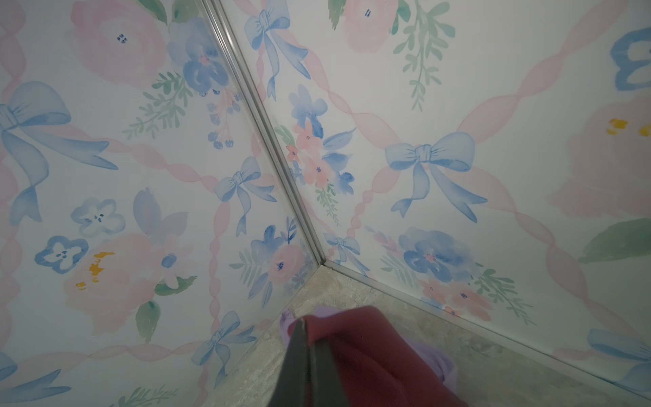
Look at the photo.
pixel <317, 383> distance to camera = 2.4 inches
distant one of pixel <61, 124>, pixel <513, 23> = pixel <61, 124>
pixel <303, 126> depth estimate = 21.5 inches
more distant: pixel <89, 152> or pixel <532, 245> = pixel <89, 152>
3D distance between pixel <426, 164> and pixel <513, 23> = 7.5 inches
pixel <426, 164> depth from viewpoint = 15.6 inches
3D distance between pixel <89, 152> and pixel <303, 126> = 16.2 inches
